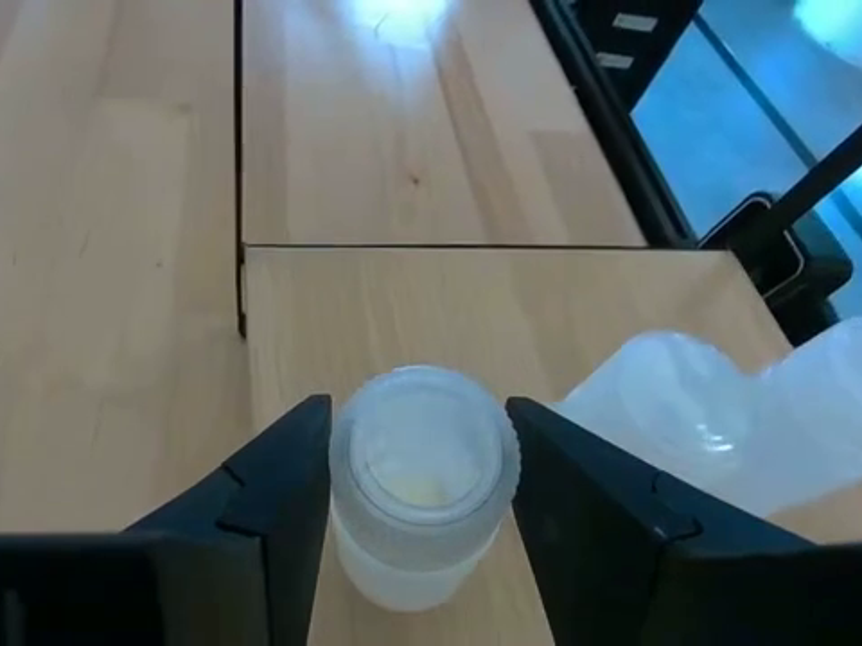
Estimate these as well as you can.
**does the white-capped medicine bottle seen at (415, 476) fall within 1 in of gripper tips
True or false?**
True.

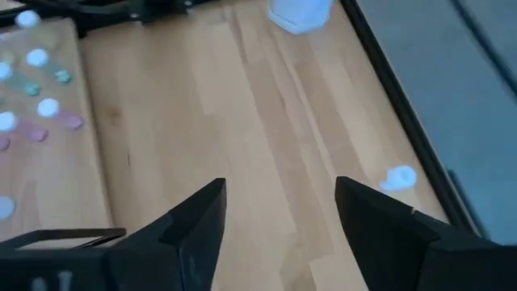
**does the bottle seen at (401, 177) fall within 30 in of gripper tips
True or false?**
True.

